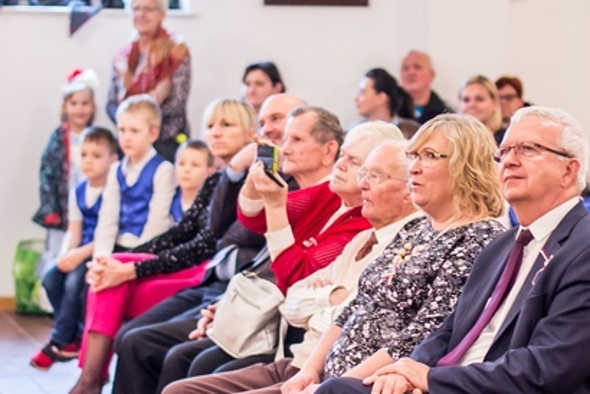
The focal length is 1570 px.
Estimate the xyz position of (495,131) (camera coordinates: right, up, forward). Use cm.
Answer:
(109, 36, 855)

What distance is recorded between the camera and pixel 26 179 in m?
9.75

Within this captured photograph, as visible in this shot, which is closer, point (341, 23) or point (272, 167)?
point (272, 167)

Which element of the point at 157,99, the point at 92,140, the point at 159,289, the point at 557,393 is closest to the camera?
the point at 557,393

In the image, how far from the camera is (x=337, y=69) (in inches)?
393

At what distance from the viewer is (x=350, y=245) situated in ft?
14.6

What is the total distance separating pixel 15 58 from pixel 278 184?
5.22 metres

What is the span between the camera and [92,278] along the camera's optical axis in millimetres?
5827

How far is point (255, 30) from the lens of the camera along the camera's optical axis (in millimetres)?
9919

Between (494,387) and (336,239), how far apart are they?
144cm

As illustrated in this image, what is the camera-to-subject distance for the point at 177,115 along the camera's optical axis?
932 cm

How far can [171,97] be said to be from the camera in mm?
9316

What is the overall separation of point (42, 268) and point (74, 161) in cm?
67

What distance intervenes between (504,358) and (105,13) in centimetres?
679

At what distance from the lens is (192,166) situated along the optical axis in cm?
642

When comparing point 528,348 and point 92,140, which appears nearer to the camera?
point 528,348

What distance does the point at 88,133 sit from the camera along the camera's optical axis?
23.5 ft

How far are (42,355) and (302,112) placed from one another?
2.31 meters

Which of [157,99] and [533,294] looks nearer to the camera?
[533,294]

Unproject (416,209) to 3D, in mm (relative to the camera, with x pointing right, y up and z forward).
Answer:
(333, -33, 4296)

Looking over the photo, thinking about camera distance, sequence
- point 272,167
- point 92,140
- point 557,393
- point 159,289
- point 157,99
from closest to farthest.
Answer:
1. point 557,393
2. point 272,167
3. point 159,289
4. point 92,140
5. point 157,99

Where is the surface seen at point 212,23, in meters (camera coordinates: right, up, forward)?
(-0.52, 1.08, 9.90)

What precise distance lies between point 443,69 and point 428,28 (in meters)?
0.29
